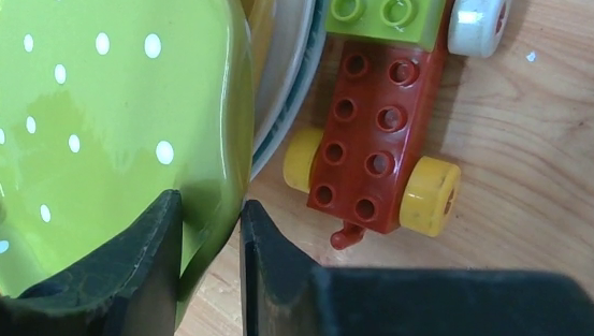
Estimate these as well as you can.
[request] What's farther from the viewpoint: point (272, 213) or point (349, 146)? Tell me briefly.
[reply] Of point (272, 213) and point (349, 146), the more distant from the viewpoint is point (272, 213).
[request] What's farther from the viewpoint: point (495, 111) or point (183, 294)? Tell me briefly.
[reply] Of point (495, 111) and point (183, 294), the more distant from the viewpoint is point (495, 111).
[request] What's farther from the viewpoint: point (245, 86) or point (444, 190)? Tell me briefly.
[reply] Of point (245, 86) and point (444, 190), the more distant from the viewpoint is point (444, 190).
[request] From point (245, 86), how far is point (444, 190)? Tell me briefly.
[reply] Point (444, 190) lies at a distance from point (245, 86) of about 8 cm.
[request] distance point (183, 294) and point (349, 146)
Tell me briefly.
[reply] The direct distance between point (183, 294) and point (349, 146) works out to 8 cm.
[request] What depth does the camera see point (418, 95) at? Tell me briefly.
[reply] The estimated depth of point (418, 95) from the camera is 16 cm.
